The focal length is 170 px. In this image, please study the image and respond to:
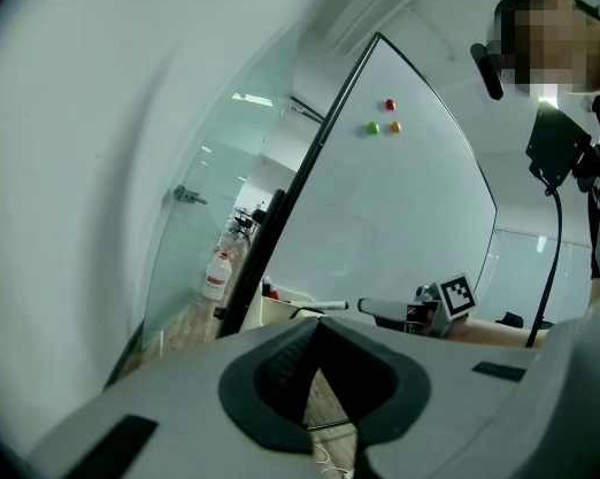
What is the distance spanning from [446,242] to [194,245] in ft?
4.760

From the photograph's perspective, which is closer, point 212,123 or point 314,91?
point 212,123

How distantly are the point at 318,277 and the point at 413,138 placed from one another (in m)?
0.440

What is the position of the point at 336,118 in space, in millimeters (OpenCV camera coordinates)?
(69, -242, 297)

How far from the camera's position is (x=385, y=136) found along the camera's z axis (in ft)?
1.116

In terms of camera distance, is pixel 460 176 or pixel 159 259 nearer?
pixel 460 176

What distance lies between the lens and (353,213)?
0.350 metres

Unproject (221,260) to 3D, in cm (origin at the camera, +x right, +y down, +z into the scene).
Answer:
(-81.7, 21.8, 173.4)

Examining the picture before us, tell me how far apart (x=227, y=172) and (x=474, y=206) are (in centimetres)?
150.3

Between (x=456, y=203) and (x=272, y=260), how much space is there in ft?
2.177

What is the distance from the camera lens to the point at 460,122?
181.0 centimetres

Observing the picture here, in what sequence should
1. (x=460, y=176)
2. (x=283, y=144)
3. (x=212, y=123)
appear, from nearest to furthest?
(x=460, y=176) → (x=212, y=123) → (x=283, y=144)

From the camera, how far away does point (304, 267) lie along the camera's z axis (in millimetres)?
340

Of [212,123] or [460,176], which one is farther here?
[212,123]

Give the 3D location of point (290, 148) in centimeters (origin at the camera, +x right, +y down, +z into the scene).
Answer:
(-23.0, -192.7, 341.2)

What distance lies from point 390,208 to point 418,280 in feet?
0.913

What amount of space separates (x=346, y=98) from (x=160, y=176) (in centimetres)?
73.6

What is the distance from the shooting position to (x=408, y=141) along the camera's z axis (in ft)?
1.193

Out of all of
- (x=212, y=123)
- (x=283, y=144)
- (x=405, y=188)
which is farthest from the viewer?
(x=283, y=144)

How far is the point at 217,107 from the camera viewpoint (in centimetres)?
70.6

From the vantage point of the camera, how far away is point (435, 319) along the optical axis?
0.206m

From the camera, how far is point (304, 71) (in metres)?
1.498

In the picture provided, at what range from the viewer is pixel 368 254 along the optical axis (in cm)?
38.3
